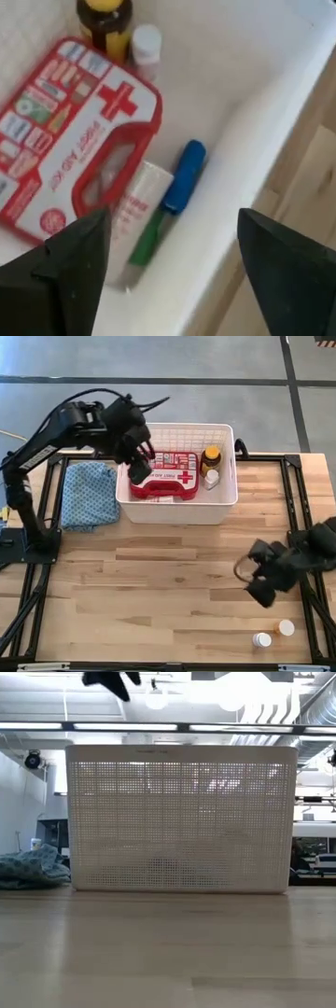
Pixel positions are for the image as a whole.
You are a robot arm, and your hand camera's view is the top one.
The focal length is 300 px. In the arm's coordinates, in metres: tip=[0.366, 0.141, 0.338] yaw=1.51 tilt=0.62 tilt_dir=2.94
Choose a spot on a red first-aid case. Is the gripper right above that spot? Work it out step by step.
Red first-aid case: at (57, 140)
Going straight down, the gripper lands at: (138, 244)
Error right in the picture ≈ -0.098 m
Error up in the picture ≈ 0.116 m
Picture right, in the arm's axes = (cos(yaw), sin(yaw)) = (cos(1.51), sin(1.51)) = (0.061, 0.998)
Picture up, in the arm's axes = (-sin(yaw), cos(yaw)) = (-0.998, 0.061)
Move = error right * picture right + error up * picture up = -0.098 * (0.061, 0.998) + 0.116 * (-0.998, 0.061) = (-0.122, -0.091) m
New position = tip + move = (0.366, 0.141) + (-0.122, -0.091) = (0.244, 0.050) m
Distance to move = sqrt((-0.122)^2 + (-0.091)^2) = 0.152 m
Lined up (within 0.02 m)? 0.152 >= 0.02, so no
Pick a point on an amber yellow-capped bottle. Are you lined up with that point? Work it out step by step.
Amber yellow-capped bottle: at (104, 17)
Going straight down, the gripper lands at: (138, 244)
Error right in the picture ≈ -0.046 m
Error up in the picture ≈ 0.262 m
Picture right, in the arm's axes = (cos(yaw), sin(yaw)) = (cos(1.51), sin(1.51)) = (0.061, 0.998)
Picture up, in the arm's axes = (-sin(yaw), cos(yaw)) = (-0.998, 0.061)
Move = error right * picture right + error up * picture up = -0.046 * (0.061, 0.998) + 0.262 * (-0.998, 0.061) = (-0.264, -0.030) m
New position = tip + move = (0.366, 0.141) + (-0.264, -0.030) = (0.102, 0.111) m
Distance to move = sqrt((-0.264)^2 + (-0.030)^2) = 0.266 m
Lined up (within 0.02 m)? 0.266 >= 0.02, so no
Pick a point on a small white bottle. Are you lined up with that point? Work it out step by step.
Small white bottle: at (146, 42)
Going straight down, the gripper lands at: (138, 244)
Error right in the picture ≈ 0.007 m
Error up in the picture ≈ 0.252 m
Picture right, in the arm's axes = (cos(yaw), sin(yaw)) = (cos(1.51), sin(1.51)) = (0.061, 0.998)
Picture up, in the arm's axes = (-sin(yaw), cos(yaw)) = (-0.998, 0.061)
Move = error right * picture right + error up * picture up = 0.007 * (0.061, 0.998) + 0.252 * (-0.998, 0.061) = (-0.251, 0.022) m
New position = tip + move = (0.366, 0.141) + (-0.251, 0.022) = (0.115, 0.163) m
Distance to move = sqrt((-0.251)^2 + 0.022^2) = 0.252 m
Lined up (within 0.02 m)? 0.252 >= 0.02, so no
